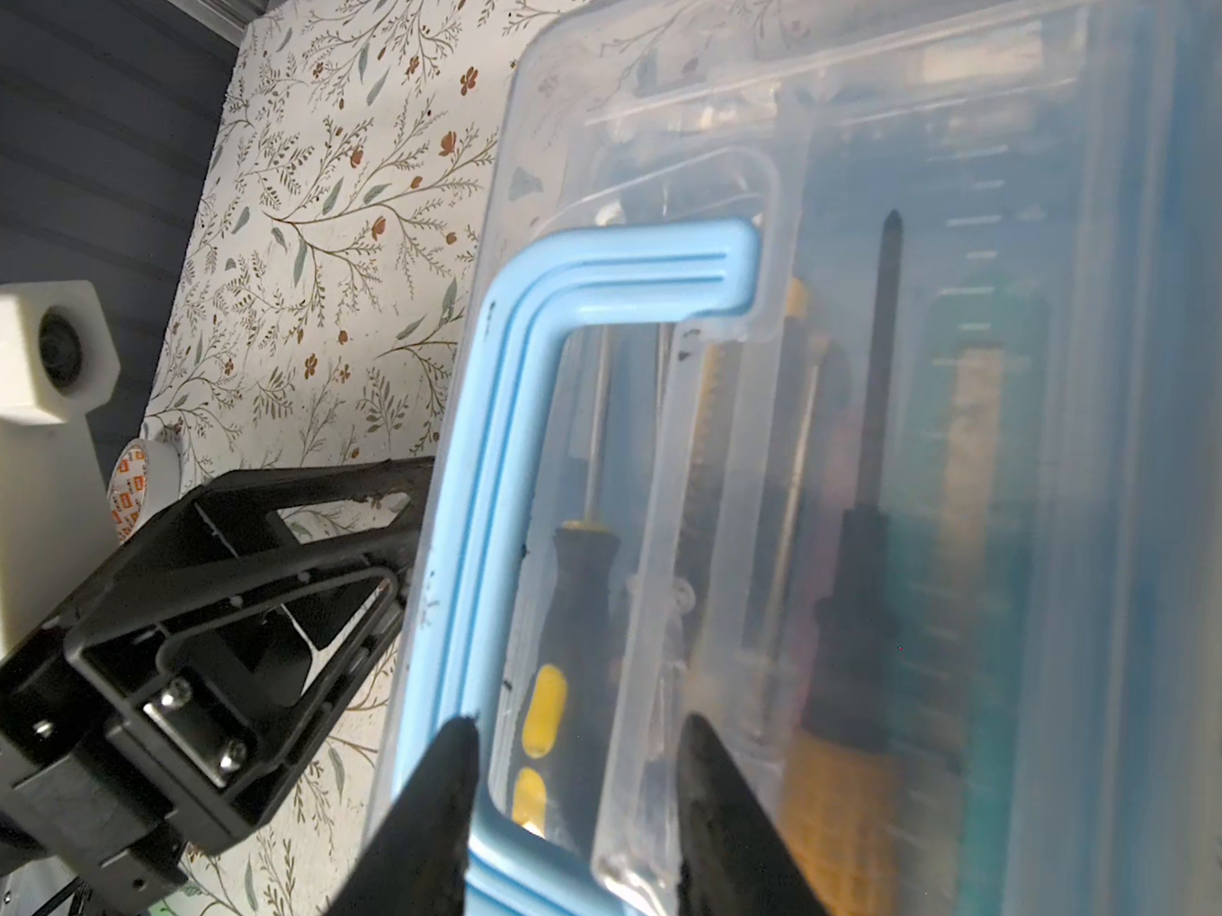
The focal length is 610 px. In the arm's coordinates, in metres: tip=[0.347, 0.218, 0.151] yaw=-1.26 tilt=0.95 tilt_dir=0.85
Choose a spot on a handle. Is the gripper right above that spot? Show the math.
Handle: pixel (493, 458)
Spot straight below the gripper: (816, 673)
Gap right in the picture ≈ -0.016 m
Gap up in the picture ≈ 0.045 m
Picture right, in the arm's axes = (cos(yaw), sin(yaw)) = (cos(-1.26), sin(-1.26)) = (0.306, -0.952)
Picture up, in the arm's axes = (-sin(yaw), cos(yaw)) = (0.952, 0.306)
Move = gap right × picture right + gap up × picture up = -0.016 × (0.306, -0.952) + 0.045 × (0.952, 0.306) = (0.038, 0.029) m
Goal = tip + move = (0.347, 0.218) + (0.038, 0.029) = (0.385, 0.247) m
Distance to move = √(0.038² + 0.029²) = 0.048 m
Lined up (within 0.02 m)? 0.048 ≥ 0.02, so no
